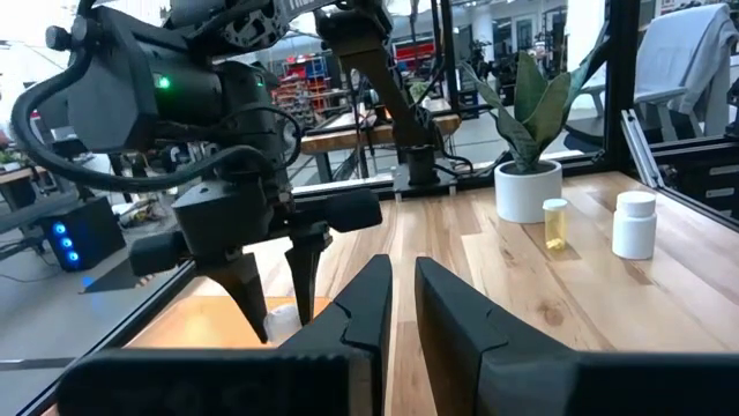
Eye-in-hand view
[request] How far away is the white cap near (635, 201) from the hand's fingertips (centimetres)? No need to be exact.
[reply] Approx. 41 centimeters.
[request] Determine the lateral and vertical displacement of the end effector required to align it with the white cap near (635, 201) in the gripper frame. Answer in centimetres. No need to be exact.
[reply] Right: 28 centimeters, down: 7 centimeters.
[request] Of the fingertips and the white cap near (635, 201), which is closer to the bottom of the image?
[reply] The fingertips.
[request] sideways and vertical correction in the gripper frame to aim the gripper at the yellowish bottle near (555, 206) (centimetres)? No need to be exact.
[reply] Right: 21 centimeters, down: 9 centimeters.
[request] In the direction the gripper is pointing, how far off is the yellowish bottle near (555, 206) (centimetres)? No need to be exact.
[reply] Approx. 33 centimeters.
